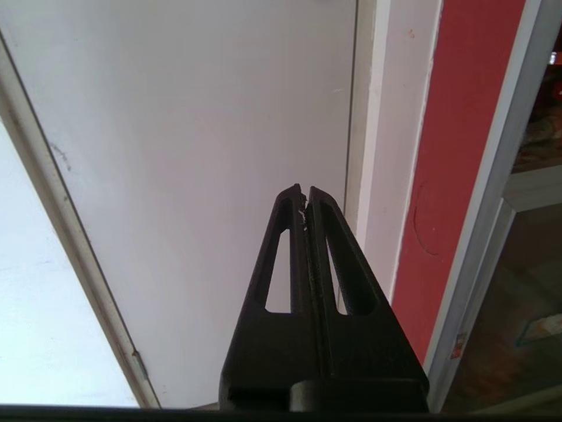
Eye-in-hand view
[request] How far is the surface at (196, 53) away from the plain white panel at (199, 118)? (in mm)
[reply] 97mm.
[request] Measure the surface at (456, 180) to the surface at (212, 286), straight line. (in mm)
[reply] 516mm.
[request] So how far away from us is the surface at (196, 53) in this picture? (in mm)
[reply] 564mm.
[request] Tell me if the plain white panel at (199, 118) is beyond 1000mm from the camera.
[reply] Nope.
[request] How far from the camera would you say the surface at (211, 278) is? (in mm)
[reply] 800mm.
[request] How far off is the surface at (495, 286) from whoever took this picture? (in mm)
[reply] 699mm.
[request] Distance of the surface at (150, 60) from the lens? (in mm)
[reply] 551mm.
